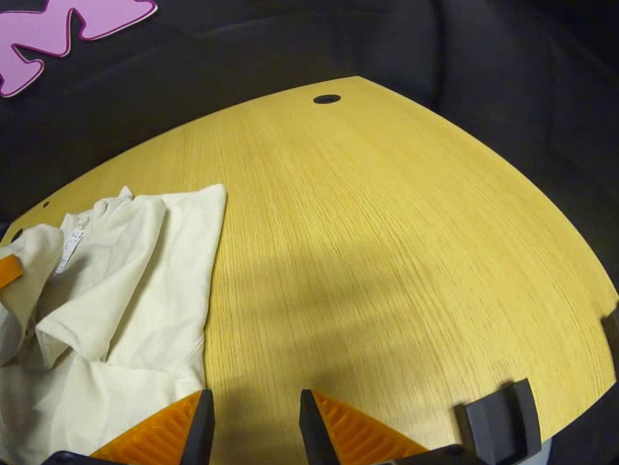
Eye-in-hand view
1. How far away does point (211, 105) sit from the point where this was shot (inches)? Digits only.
23.4
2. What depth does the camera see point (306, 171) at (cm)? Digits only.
36.9
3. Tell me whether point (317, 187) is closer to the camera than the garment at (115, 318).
no
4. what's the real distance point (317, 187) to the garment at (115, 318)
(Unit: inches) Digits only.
10.7
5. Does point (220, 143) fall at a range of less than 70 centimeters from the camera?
yes
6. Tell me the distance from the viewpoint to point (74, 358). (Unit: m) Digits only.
0.204
